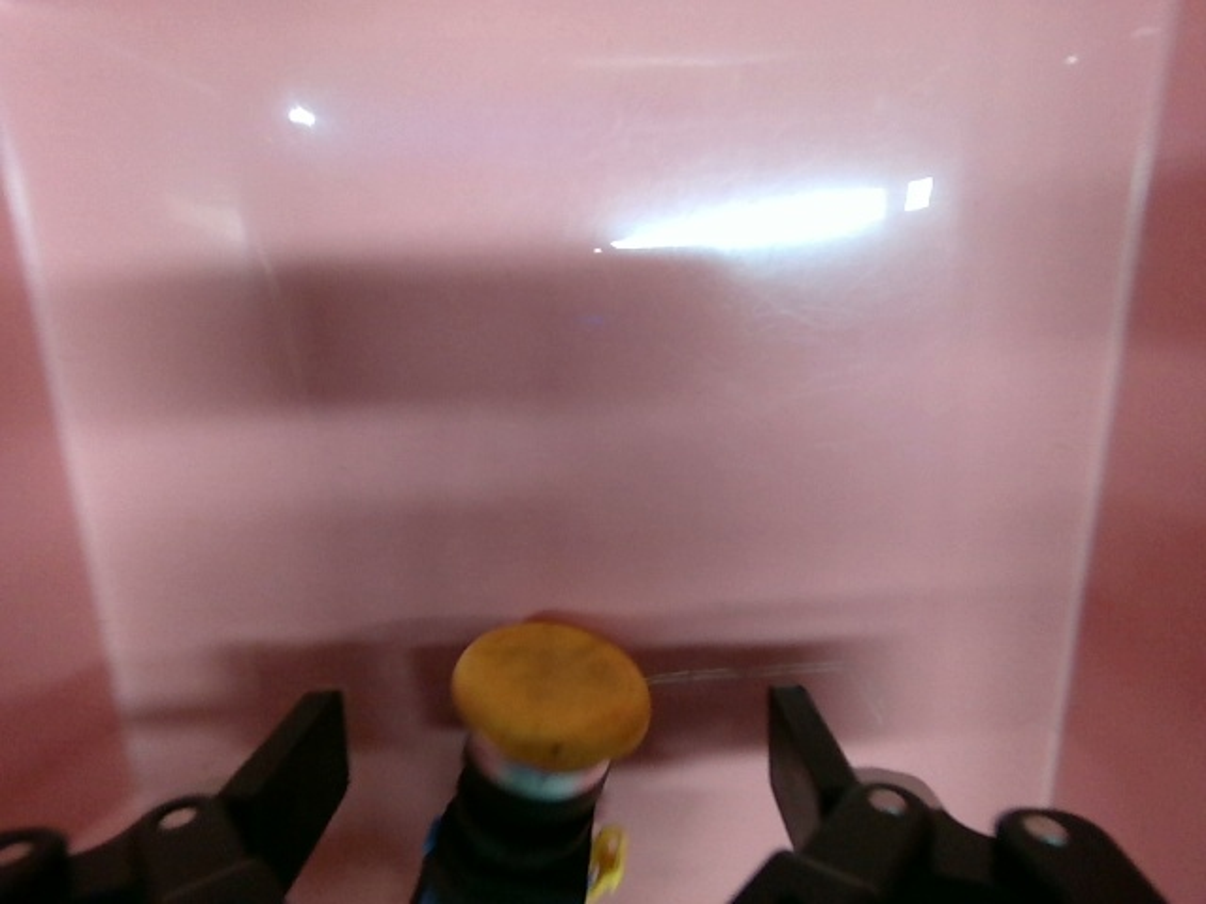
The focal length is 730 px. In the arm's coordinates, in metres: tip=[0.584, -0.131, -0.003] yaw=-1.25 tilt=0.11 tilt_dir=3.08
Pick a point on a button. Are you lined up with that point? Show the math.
Button: at (553, 697)
Spot straight below the gripper: (559, 720)
Offset right in the image ≈ 0.000 m
Offset up in the image ≈ 0.014 m
Image right, in the arm's axes = (cos(yaw), sin(yaw)) = (cos(-1.25), sin(-1.25)) = (0.315, -0.949)
Image up, in the arm's axes = (-sin(yaw), cos(yaw)) = (0.949, 0.315)
Move = offset right × image right + offset up × image up = 0.000 × (0.315, -0.949) + 0.014 × (0.949, 0.315) = (0.013, 0.004) m
Goal = tip + move = (0.584, -0.131) + (0.013, 0.004) = (0.597, -0.127) m
Length of the move = √(0.013² + 0.004²) = 0.014 m
Lined up (within 0.02 m)? 0.014 < 0.02, so yes
